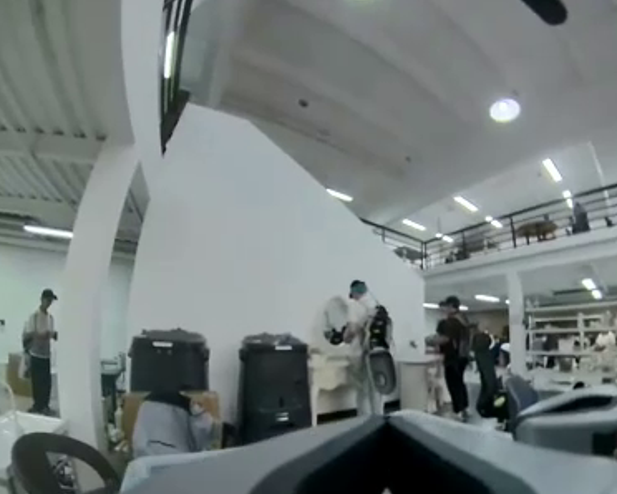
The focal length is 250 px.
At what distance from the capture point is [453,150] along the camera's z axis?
5.832 m

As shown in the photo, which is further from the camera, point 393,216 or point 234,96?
point 393,216

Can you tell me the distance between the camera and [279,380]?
1.867 meters

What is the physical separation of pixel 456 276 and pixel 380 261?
2.185m

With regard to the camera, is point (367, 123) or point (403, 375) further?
point (367, 123)

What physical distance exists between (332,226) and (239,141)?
5.345 feet

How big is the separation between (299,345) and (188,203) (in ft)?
6.286

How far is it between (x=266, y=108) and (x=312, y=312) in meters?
5.302

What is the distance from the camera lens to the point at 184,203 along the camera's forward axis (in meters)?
2.729

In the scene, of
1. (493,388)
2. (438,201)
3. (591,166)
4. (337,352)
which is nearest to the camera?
(493,388)

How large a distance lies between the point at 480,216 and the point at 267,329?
8975mm

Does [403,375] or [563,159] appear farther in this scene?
[563,159]

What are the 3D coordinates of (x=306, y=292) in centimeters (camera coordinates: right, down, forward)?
(-4.0, 54.7, 304.3)

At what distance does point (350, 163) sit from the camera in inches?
289.37

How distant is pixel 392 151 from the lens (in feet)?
21.503

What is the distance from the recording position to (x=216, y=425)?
1175 millimetres

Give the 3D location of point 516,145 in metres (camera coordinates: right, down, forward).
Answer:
(4.980, -2.882, 4.838)

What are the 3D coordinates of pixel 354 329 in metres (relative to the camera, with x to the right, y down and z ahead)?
(0.515, 0.966, 2.811)

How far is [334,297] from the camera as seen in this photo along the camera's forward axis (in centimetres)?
319.6

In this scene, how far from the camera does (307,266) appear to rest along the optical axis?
3.163 meters

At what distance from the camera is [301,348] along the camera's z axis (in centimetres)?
201.2

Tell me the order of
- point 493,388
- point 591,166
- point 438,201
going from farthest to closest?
point 438,201, point 591,166, point 493,388

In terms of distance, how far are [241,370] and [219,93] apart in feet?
18.360
